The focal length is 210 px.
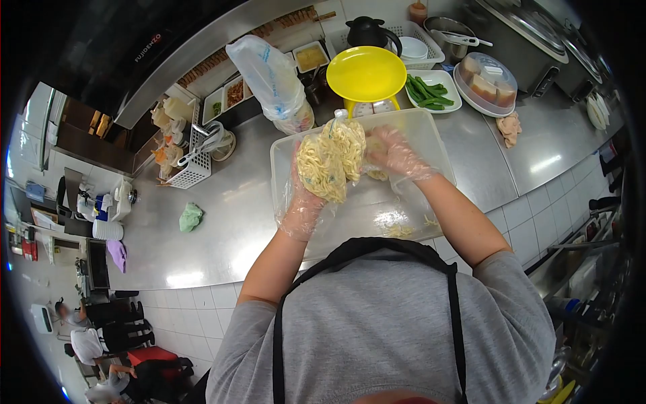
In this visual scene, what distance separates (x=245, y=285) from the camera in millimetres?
319

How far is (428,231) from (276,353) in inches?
15.24

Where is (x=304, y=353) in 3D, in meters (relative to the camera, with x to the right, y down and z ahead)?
(-0.017, 0.140, 0.158)

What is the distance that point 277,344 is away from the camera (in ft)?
0.565

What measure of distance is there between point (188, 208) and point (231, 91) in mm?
427

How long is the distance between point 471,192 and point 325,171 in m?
0.366

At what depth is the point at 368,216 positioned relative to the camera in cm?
45.4

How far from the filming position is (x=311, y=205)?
353 mm

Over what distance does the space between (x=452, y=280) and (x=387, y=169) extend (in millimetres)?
226

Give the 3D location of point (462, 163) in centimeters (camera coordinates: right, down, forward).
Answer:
(34.6, -10.2, 41.9)

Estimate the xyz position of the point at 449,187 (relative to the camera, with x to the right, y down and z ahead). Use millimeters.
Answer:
(202, -28, 286)

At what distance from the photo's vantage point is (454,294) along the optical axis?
0.156 meters

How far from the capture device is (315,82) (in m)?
0.485

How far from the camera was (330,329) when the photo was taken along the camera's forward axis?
0.587 ft

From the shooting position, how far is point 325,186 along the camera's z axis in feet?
1.001

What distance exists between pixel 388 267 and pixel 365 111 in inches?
14.35

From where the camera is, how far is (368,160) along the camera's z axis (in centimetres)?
36.1
